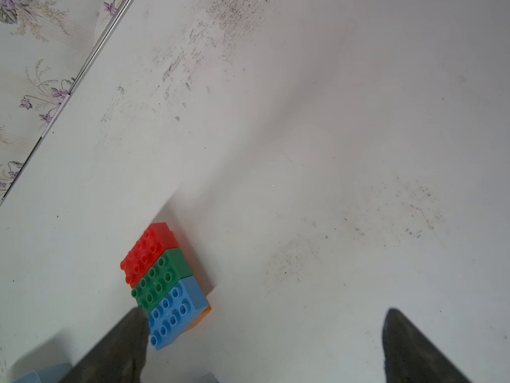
**If I crop the image to keep only what lies left of the gripper, will the blue lego brick at (183, 305) still be in the crop?
[1] no [2] yes**
2

**If you pull the green brick at (171, 267) toward the centre of the photo, on which side of it are you, left or right?
[1] left [2] right**
2

**The green brick at (171, 267) would fall on which page of a book spread, right or left, if the image is printed mirrored?
[1] left [2] right**
2

